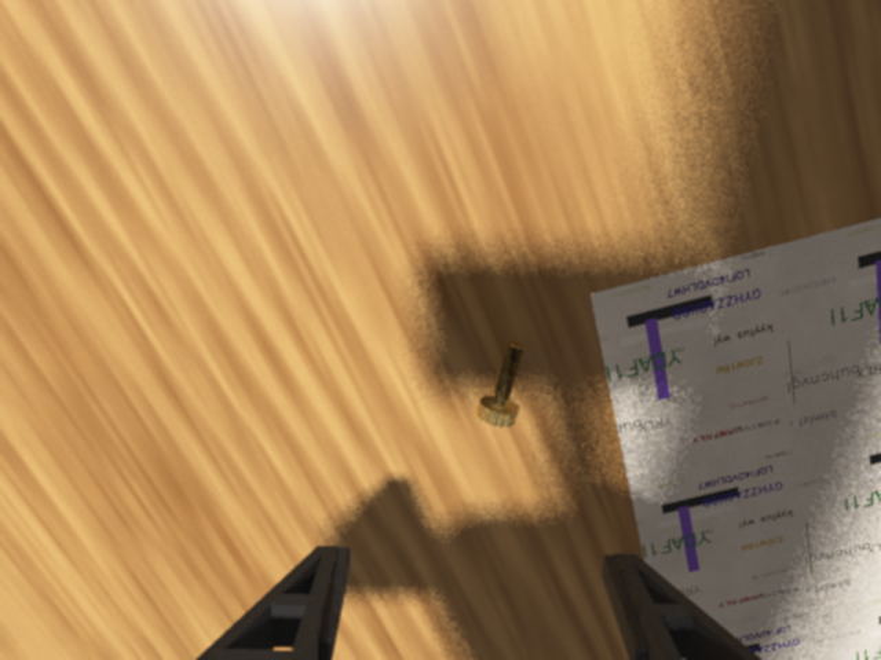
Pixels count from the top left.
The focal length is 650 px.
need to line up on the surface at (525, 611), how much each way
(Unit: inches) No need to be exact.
right by 1 in and down by 3 in
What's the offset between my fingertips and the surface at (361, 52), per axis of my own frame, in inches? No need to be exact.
left by 1 in, up by 4 in and forward by 3 in
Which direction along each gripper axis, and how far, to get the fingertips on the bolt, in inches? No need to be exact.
right by 0 in, up by 0 in and forward by 2 in
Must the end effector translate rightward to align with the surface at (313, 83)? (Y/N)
N
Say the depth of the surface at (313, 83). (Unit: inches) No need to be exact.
around 7 in
